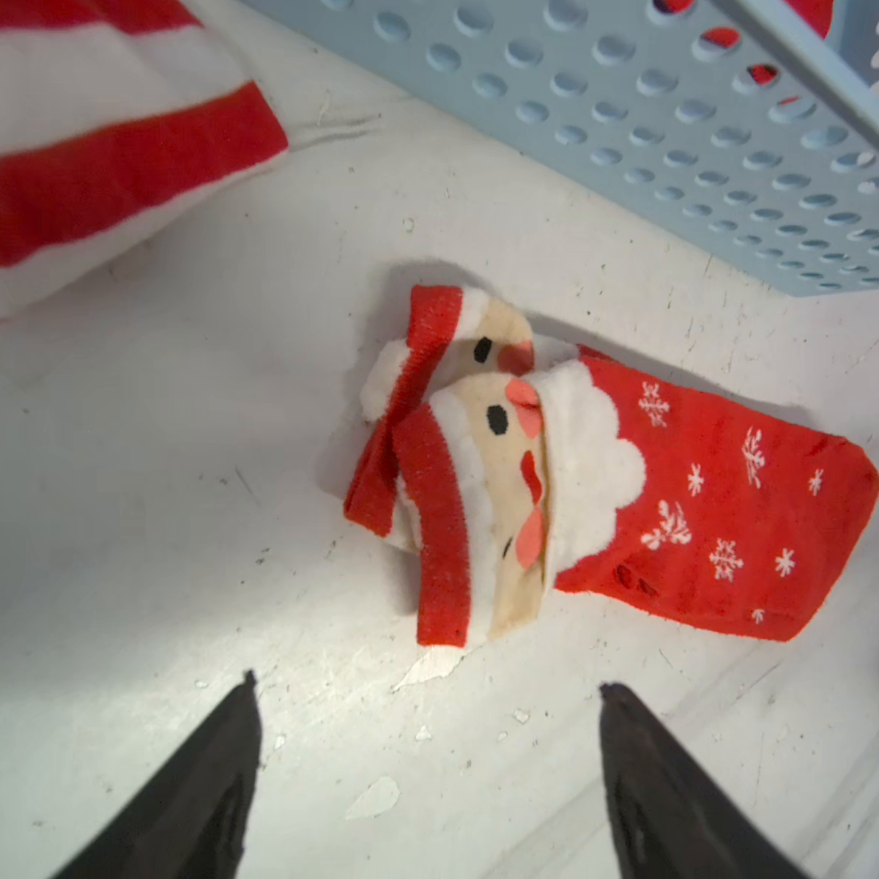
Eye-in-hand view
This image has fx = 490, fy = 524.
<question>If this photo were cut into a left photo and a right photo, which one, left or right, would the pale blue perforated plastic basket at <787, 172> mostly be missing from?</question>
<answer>left</answer>
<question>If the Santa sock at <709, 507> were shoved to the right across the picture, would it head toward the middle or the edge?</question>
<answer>the edge</answer>
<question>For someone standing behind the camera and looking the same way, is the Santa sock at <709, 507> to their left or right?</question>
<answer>right</answer>
